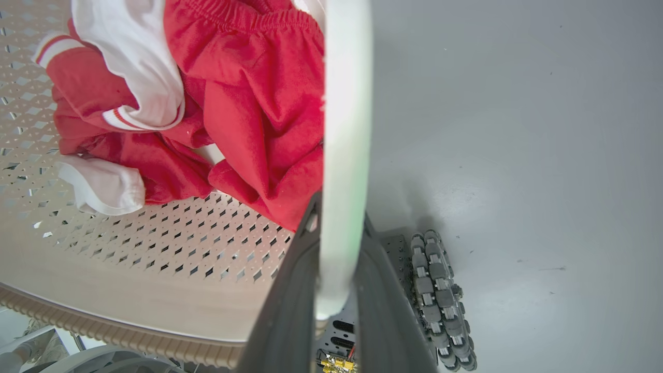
sensor-to-surface at (138, 162) distance:
23.5 cm
